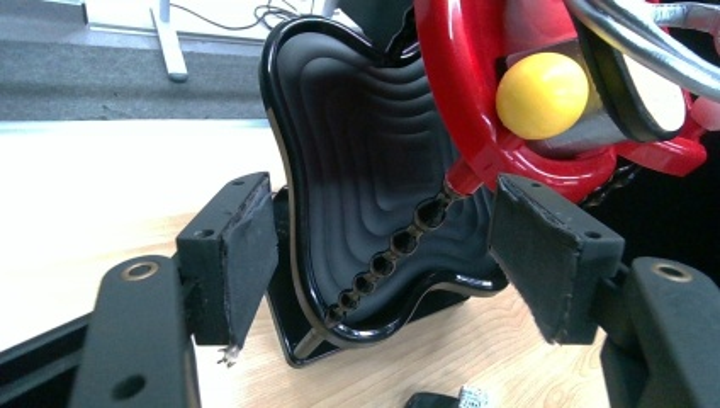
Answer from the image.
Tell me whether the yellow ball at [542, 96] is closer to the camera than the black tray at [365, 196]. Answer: Yep
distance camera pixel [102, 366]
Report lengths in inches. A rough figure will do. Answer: 2
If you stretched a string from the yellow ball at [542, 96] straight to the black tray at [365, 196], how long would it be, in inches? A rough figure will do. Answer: 9
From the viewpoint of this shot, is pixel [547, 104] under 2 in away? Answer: Nope
